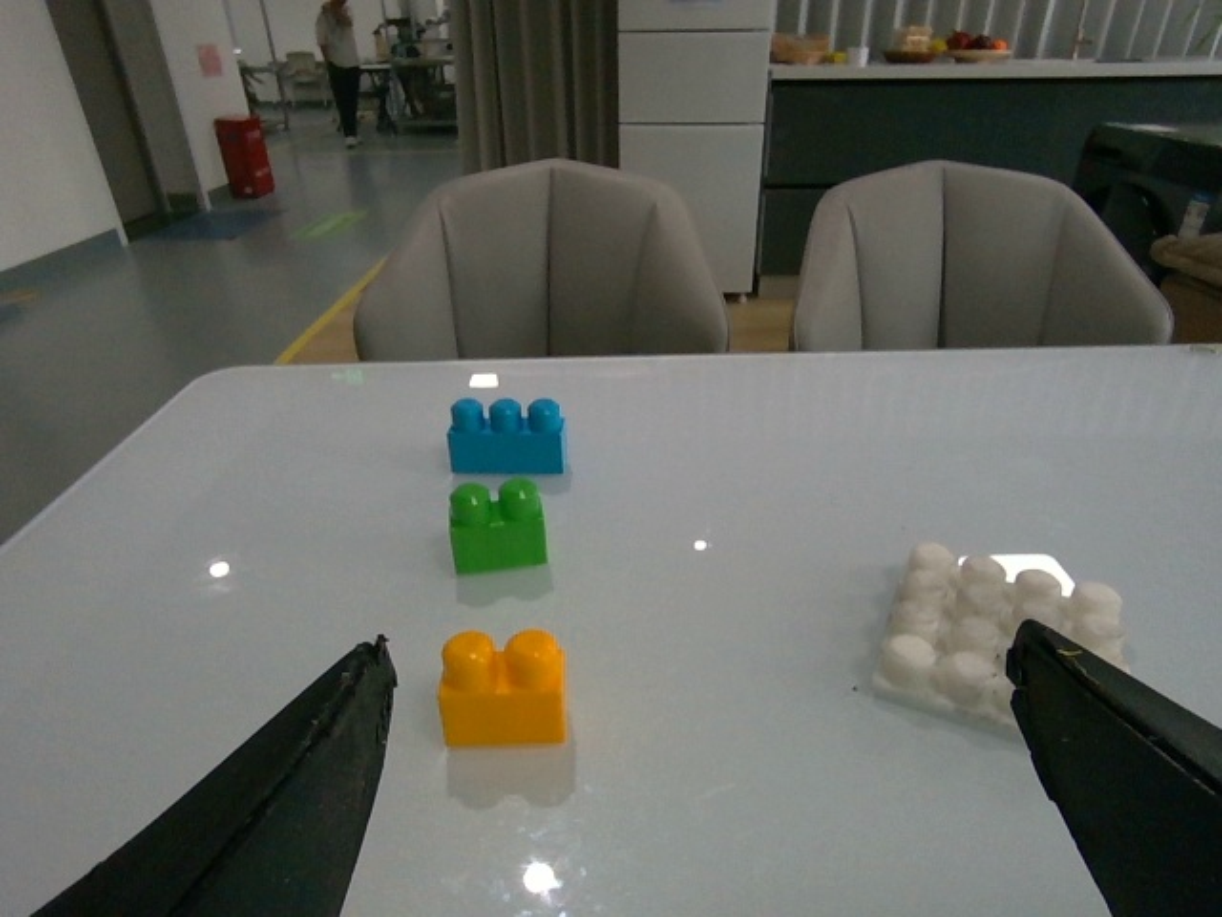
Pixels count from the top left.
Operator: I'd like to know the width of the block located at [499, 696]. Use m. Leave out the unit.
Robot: 0.063
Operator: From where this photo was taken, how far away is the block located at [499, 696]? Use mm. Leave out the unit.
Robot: 379
